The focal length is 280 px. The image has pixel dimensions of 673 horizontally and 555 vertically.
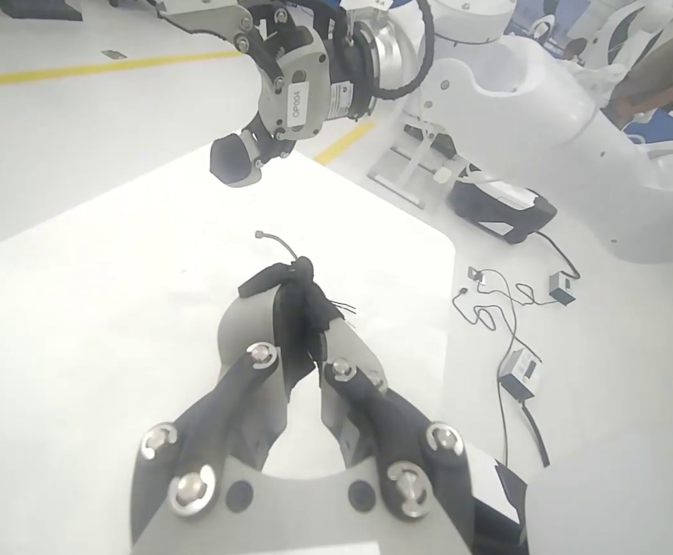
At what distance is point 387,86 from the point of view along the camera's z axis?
0.249m

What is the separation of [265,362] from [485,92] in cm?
29.7

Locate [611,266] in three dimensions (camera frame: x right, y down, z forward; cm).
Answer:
(244.5, -8.0, 287.2)

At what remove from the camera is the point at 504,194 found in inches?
87.60

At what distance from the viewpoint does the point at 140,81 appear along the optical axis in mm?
1881

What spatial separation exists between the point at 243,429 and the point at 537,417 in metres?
1.730

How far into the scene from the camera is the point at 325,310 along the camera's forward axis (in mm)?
115

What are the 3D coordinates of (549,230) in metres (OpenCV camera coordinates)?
(1.926, -0.413, 2.895)

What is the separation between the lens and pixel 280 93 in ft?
0.747

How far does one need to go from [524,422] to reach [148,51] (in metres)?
3.429

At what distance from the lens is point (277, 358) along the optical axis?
91 mm

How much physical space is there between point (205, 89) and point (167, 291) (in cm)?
243.1

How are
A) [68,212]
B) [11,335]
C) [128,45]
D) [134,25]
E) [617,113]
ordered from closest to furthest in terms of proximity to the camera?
[11,335], [68,212], [617,113], [128,45], [134,25]

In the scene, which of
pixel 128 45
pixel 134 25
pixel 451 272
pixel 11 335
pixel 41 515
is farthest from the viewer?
pixel 134 25

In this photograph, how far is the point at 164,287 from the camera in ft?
1.174

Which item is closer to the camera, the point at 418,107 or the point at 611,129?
the point at 418,107

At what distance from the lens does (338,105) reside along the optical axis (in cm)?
25.5

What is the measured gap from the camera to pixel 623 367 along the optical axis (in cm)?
192.2

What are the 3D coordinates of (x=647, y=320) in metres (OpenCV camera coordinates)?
(2.349, 0.344, 2.447)

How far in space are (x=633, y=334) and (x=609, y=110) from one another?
1492mm

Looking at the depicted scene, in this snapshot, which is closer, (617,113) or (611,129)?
(611,129)

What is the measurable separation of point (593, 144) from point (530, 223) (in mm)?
2318

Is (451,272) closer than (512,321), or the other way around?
(451,272)
